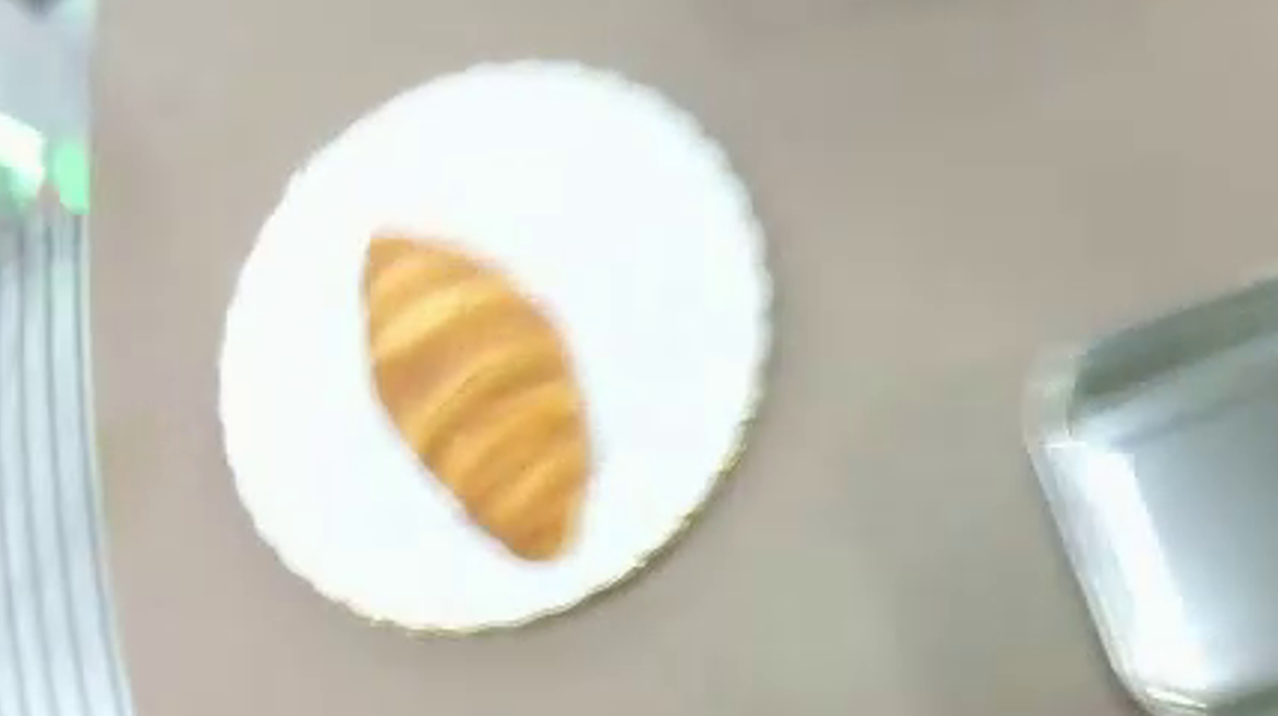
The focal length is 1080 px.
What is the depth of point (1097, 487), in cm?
35.9
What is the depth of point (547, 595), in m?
0.36
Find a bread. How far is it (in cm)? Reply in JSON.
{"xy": [476, 392], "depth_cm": 34.5}
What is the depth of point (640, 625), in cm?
36.7
